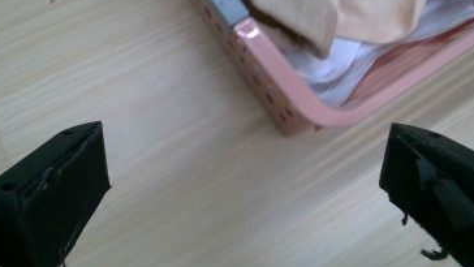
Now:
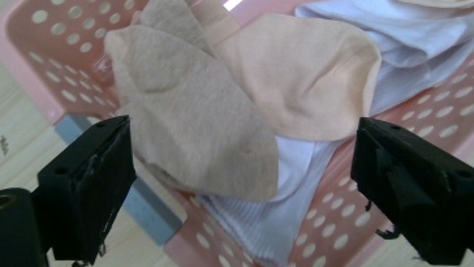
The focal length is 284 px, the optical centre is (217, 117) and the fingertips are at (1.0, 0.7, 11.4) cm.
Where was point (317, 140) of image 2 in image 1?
[363, 40]
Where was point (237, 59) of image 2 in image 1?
out of view
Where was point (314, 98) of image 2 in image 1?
[368, 0]
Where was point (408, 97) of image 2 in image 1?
[450, 28]
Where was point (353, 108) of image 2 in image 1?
[401, 21]
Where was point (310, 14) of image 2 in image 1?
out of view
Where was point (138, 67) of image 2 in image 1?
out of view
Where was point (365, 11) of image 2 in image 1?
out of view
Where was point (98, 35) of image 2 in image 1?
out of view
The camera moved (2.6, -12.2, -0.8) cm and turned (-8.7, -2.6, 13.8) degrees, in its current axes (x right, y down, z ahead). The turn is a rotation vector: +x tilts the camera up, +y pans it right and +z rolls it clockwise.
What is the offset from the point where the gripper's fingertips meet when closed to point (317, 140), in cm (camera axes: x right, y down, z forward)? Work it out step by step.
Same point in image 1: (363, 40)
Lens distortion: small
Without the rotation = (363, 40) rotated by (8.7, 2.6, -13.8) degrees = (360, -49)
Shift in y = -49 − 140 = -189 px
Pixels from centre = -49 − 117 = -166 px
Depth = (focal length × move down − pixels from centre × move ahead) ÷ shift = (284 × (-12.2) − (-166) × (-0.8)) ÷ (-189) = (-3464.8 − 132.8) ÷ (-189) = -3597.6 ÷ (-189) = 19.0 cm
Right of the camera = (x − centre x) × depth ÷ focal length = (317 − 217) × 19.0 ÷ 284 = 6.7 cm
Down from the camera = (y − centre y) × depth ÷ focal length = (140 − 117) × 19.0 ÷ 284 = 1.5 cm
Offset = (right, down, depth) − fingertips = (6.7, 1.5, 19.0) − (1.0, 0.7, 11.4) = (5.7, 0.8, 7.6) cm
Between the fingers? no
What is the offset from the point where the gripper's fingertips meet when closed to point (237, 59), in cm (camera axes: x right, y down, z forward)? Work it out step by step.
Same point in image 1: out of view, so can't triangulate
Estimated depth ≈ 20.1 cm
Right of the camera = (x − centre x) × depth ÷ focal length = (237 − 217) × 20.1 ÷ 284 = 1.4 cm
Down from the camera = (y − centre y) × depth ÷ focal length = (59 − 117) × 20.1 ÷ 284 = -4.1 cm
Offset = (right, down, depth) − fingertips = (1.4, -4.1, 20.1) − (1.0, 0.7, 11.4) = (0.4, -4.8, 8.7) cm
Between the fingers? no
